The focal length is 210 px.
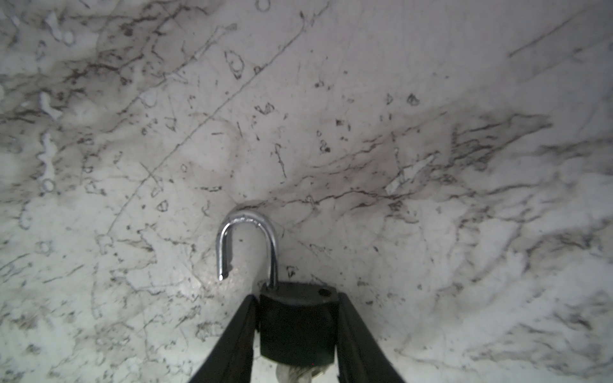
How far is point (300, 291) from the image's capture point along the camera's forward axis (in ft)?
0.294

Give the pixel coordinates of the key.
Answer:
(291, 372)

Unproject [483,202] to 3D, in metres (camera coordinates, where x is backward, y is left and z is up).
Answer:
(-0.090, -0.078, -0.007)

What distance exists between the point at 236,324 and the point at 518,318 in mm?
125

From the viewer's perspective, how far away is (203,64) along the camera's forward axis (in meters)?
0.082

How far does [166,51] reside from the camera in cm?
8.2

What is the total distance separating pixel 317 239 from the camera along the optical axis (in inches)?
3.64

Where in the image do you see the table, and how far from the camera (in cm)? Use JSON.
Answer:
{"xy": [431, 99], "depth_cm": 8.3}

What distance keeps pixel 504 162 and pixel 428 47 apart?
2.10 inches

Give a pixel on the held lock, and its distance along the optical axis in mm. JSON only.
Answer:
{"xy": [298, 328], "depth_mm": 83}

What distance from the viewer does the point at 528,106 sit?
84 mm

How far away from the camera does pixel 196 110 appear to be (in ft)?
0.278

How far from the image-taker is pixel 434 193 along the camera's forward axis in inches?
3.51

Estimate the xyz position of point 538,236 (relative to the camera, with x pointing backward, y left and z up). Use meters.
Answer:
(-0.092, -0.103, -0.021)

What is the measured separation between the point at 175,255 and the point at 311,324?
0.211 ft

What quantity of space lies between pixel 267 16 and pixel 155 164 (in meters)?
0.070

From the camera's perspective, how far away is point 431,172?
0.088 metres
